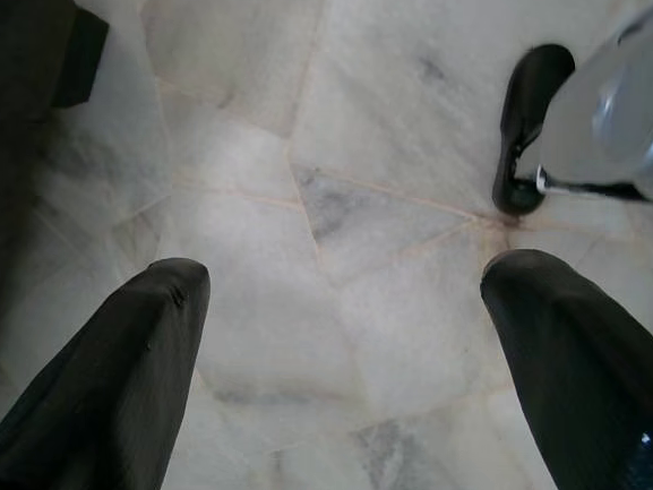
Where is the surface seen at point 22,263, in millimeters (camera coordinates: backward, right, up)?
(-823, -553, -33)

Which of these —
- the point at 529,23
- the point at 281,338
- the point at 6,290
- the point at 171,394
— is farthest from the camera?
the point at 6,290

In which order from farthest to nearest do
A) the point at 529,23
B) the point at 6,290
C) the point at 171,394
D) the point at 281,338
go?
the point at 6,290
the point at 281,338
the point at 529,23
the point at 171,394

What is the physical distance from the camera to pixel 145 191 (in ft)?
2.23

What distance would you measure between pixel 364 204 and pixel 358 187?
25mm

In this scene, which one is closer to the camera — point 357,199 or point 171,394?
point 171,394

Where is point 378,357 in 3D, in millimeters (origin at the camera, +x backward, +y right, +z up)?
(-674, 77, -164)

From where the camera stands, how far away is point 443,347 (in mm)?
650

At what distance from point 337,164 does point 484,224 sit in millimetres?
206

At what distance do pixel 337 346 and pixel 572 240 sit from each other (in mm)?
348

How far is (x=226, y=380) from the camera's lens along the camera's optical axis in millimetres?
745

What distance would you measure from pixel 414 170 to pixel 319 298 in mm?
225

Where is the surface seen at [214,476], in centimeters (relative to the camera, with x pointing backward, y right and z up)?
(-81.1, -20.0, -41.4)

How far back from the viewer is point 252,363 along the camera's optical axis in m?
0.72

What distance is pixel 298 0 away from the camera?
0.57m

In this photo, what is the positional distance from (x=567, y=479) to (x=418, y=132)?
0.55 meters

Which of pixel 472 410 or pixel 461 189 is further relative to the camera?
pixel 472 410

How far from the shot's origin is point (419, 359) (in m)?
0.66

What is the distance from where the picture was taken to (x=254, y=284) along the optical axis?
684 mm

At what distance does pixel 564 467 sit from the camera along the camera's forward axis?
74 millimetres

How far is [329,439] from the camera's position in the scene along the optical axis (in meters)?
0.73

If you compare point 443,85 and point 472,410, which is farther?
point 472,410

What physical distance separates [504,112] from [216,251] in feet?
1.42
